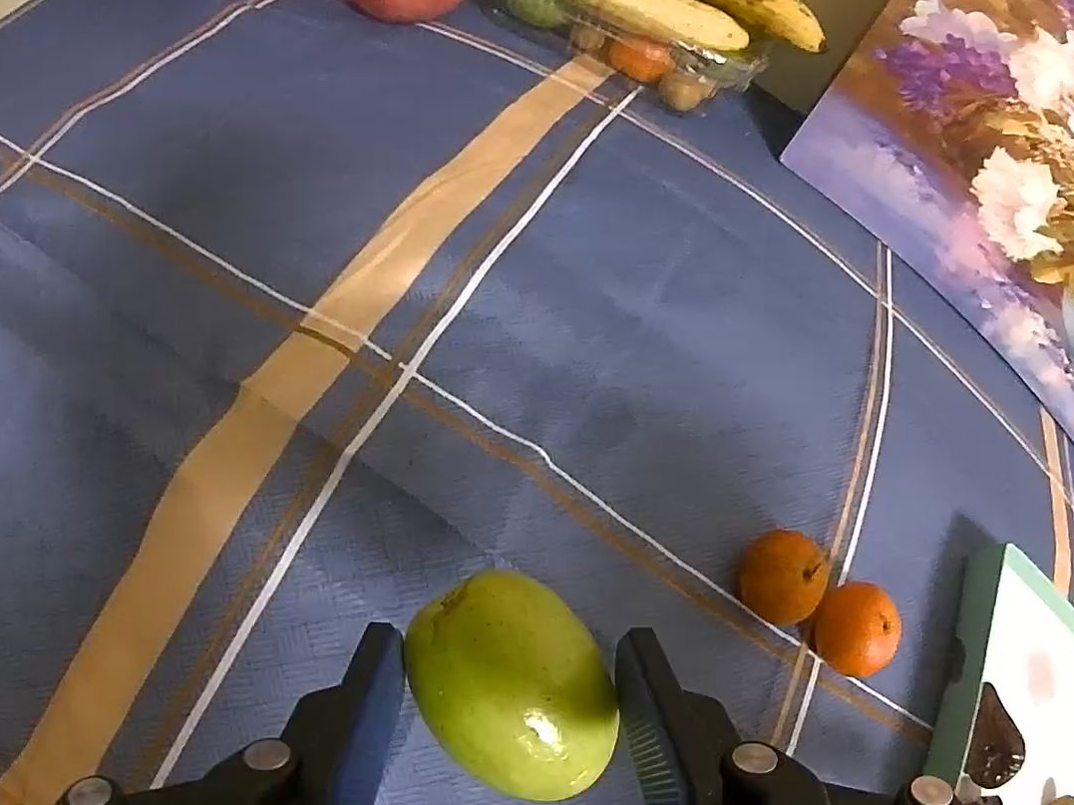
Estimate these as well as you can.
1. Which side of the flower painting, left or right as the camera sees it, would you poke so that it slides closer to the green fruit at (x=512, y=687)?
right
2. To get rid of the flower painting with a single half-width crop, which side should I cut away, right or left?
right
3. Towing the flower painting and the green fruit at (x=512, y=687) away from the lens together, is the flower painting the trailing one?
no
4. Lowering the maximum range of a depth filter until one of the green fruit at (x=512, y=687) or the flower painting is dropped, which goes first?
the flower painting
